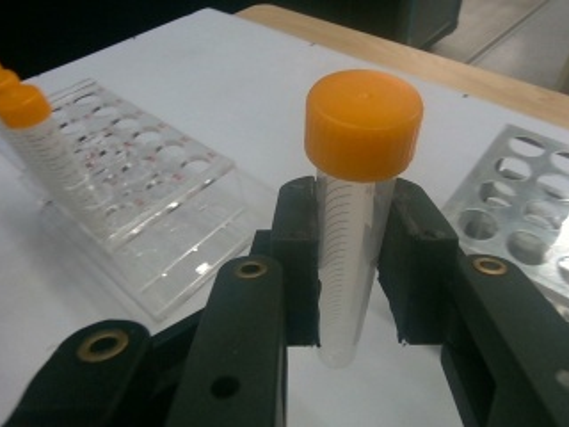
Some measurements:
Input: How far does the camera sit from the orange-capped tube at pixel (352, 214), in centimeters? Reply in plain English.
Output: Estimated at 7.2cm.
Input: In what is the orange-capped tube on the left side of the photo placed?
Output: It is placed in the clear plastic rack.
Input: Would the spot at pixel (148, 289) be more than 12cm from the camera in this shot?
Output: yes
Input: What's the camera's distance to the spot at pixel (550, 134), in centimeters? Reply in plain English.
Output: Roughly 32.0cm from the viewpoint.
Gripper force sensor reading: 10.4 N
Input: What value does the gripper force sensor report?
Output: The gripper force sensor reports 10.4 N.
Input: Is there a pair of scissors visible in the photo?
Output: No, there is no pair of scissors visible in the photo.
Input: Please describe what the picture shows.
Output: The picture shows a dark gripper holding a clear graduated tube with an orange cap above a white surface, with a clear plastic rack holding another orange-capped tube on the left and a metallic rack with round holes on the right.
Input: I'd like to know the distance between the orange-capped tube at pixel (352, 214) and the spot at pixel (148, 289). Give it in centimeters. Reply in plain English.
Output: I'd say 17.5cm.
